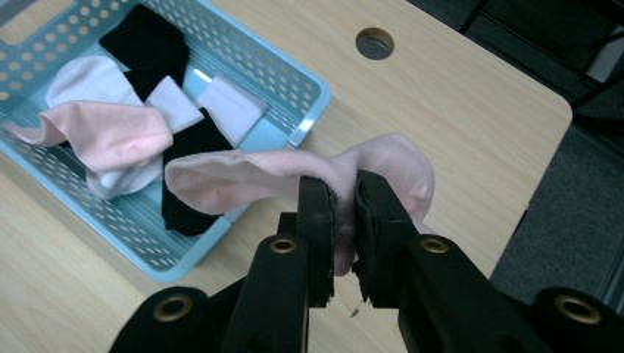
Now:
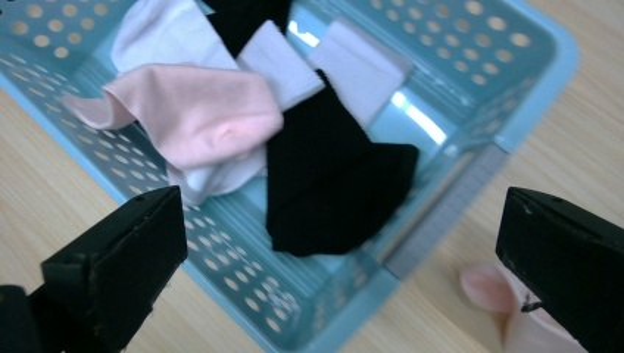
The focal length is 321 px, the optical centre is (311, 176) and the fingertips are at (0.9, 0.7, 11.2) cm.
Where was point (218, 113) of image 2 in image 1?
[125, 134]
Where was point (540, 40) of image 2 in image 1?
[315, 86]
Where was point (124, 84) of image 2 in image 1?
[55, 112]
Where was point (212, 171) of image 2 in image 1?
[121, 174]
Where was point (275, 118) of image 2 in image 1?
[167, 137]
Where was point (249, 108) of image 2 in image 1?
[148, 130]
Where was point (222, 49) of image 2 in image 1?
[134, 94]
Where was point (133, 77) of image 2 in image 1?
[62, 108]
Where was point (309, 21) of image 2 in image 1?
[200, 77]
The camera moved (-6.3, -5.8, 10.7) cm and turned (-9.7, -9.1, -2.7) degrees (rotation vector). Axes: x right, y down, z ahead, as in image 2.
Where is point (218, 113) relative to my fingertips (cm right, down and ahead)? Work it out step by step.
Same point in image 1: (125, 134)
Lens distortion: small
With the camera's turn undone = (125, 134) rotated by (9.7, 9.1, 2.7) degrees = (186, 75)
Parallax in y = 75 - 113 = -38 px
Pixels from centre = 75 - 176 = -101 px
Depth = (focal length * move down - pixels from centre * move ahead) / parallax = (321 * (-5.8) - (-101) * 10.7) / (-38) = (-1861.8 - (-1080.7)) / (-38) = -781.1 / (-38) = 20.6 cm
Right of the camera = (x - centre x) * depth / focal length = (218 - 311) * 20.6 / 321 = -6.0 cm
Down from the camera = (y - centre y) * depth / focal length = (113 - 176) * 20.6 / 321 = -4.0 cm
From the fingertips = (right, down, depth) - fingertips = (-6.0, -4.0, 20.6) - (0.9, 0.7, 11.2) = (-6.9, -4.7, 9.4) cm
Is that point where the fingertips would close? no
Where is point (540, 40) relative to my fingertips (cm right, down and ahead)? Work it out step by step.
Same point in image 1: (315, 86)
Lens distortion: small
With the camera's turn undone = (315, 86) rotated by (9.7, 9.1, 2.7) degrees = (375, 23)
Parallax in x = 375 - 540 = -165 px
Pixels from centre = 375 - 311 = 64 px
Depth = (focal length * move right - pixels from centre * move ahead) / parallax = (321 * (-6.3) - 64 * 10.7) / (-165) = (-2022.3 - 684.8) / (-165) = -2707.1 / (-165) = 16.4 cm
Right of the camera ≈ 11.9 cm
Down from the camera ≈ -7.0 cm
From the fingertips = (right, down, depth) - fingertips = (11.9, -7.0, 16.4) - (0.9, 0.7, 11.2) = (11.0, -7.7, 5.2) cm
Is that point where the fingertips would close? no
